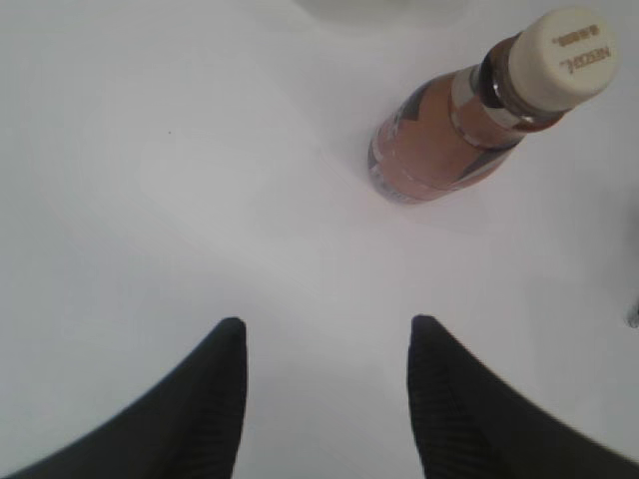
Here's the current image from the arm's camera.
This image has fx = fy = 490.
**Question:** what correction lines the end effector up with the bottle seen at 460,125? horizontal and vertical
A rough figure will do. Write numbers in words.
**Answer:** right by six centimetres; up by four centimetres

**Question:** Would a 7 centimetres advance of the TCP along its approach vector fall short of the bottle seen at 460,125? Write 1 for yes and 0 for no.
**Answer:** 1

